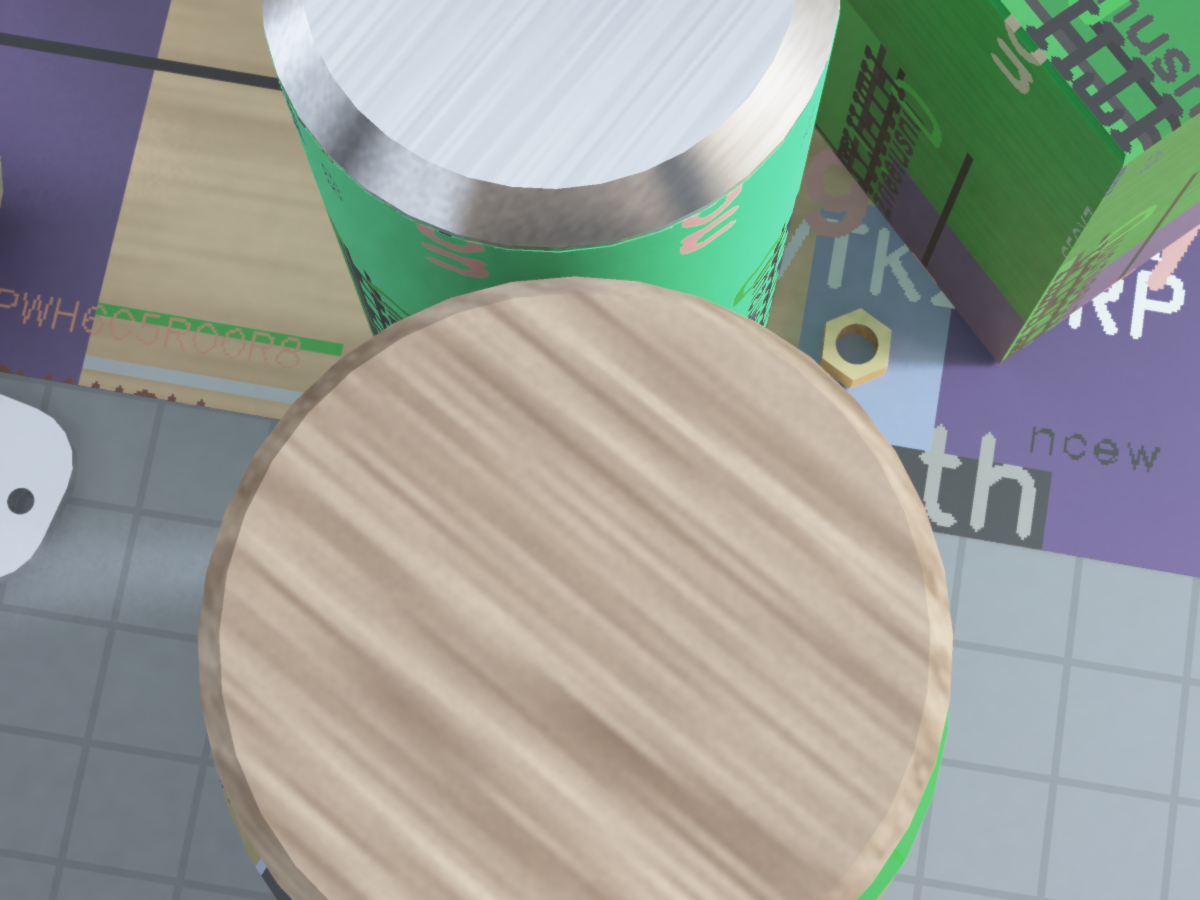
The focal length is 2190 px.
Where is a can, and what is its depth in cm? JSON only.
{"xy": [555, 140], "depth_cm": 19.1}
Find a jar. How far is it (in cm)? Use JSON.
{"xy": [576, 615], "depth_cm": 16.6}
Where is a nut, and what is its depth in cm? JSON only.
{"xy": [864, 329], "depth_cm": 32.3}
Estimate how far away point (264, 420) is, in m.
0.324
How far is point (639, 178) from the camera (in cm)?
19.1
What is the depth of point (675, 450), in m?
0.169
